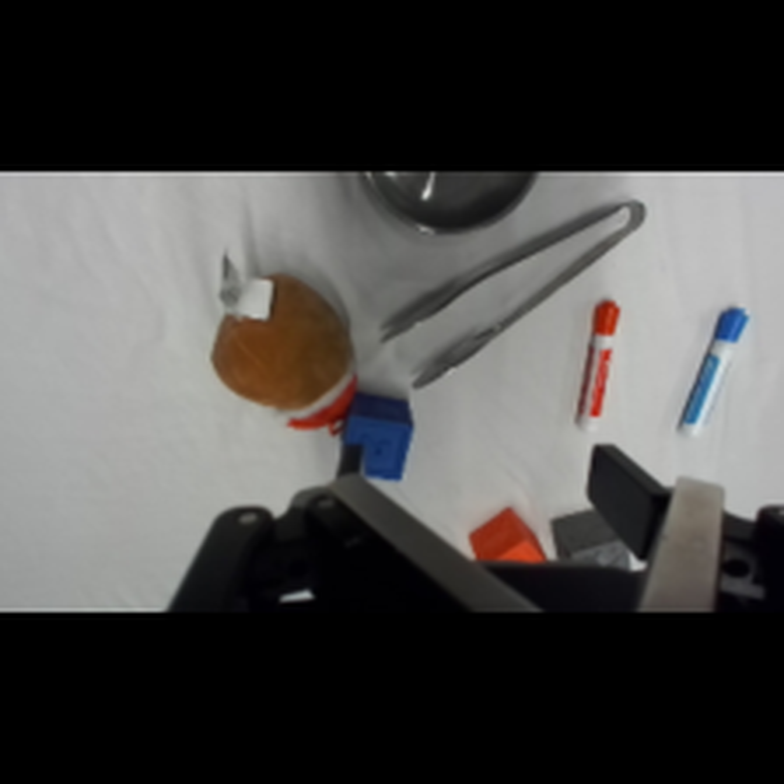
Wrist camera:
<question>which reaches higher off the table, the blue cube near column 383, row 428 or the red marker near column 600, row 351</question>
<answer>blue cube</answer>
